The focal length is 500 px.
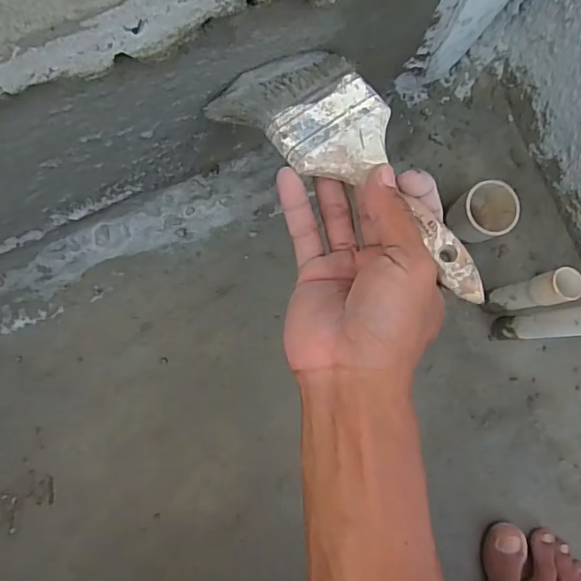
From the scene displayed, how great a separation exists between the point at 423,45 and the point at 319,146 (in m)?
0.167

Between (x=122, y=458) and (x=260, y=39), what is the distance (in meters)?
0.344

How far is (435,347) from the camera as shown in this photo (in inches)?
18.37

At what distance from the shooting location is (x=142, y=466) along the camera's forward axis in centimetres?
43.2

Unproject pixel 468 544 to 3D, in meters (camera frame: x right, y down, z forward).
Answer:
(0.159, 0.226, 0.449)

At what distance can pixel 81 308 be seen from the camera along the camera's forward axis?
437mm

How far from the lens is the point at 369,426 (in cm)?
26.3

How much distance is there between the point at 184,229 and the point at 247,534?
0.887 feet

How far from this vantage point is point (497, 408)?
469 millimetres

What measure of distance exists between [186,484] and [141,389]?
0.296 ft

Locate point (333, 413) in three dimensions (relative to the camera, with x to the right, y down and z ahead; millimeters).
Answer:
(23, 66, 271)

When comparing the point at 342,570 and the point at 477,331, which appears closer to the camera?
the point at 342,570

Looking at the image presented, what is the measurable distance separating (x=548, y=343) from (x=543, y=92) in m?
0.227

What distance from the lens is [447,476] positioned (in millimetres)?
452

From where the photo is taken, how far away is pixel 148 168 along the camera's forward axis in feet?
1.244

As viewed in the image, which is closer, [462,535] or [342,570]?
[342,570]

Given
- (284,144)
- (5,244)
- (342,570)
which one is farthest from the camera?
(5,244)

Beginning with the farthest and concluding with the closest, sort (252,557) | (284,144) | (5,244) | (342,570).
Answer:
(252,557), (5,244), (284,144), (342,570)

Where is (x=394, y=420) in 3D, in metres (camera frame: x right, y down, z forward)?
(0.055, 0.069, 0.266)

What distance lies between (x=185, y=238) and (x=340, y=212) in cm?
17.4

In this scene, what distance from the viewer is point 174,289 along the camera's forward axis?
17.64 inches

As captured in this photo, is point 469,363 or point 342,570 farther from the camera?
point 469,363

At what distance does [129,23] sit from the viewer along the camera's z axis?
0.216 m
